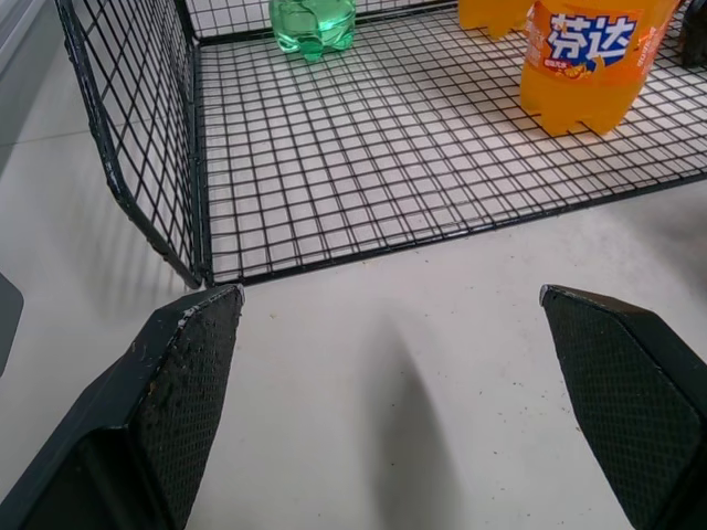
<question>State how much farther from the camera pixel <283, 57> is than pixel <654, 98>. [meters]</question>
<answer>0.066</answer>
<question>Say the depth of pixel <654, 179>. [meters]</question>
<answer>0.207</answer>
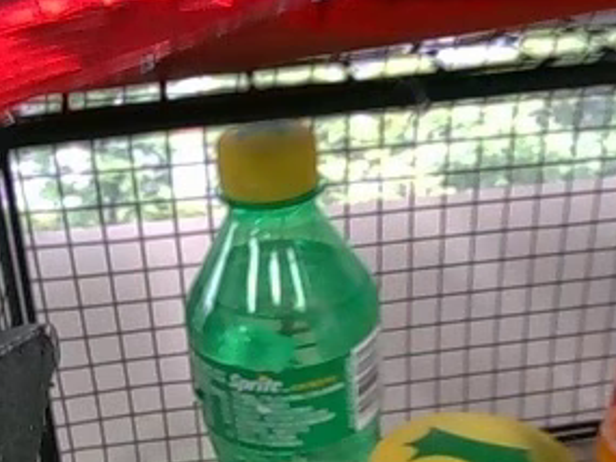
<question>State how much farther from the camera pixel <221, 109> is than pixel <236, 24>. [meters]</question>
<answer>0.023</answer>
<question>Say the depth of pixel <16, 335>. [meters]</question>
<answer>0.095</answer>
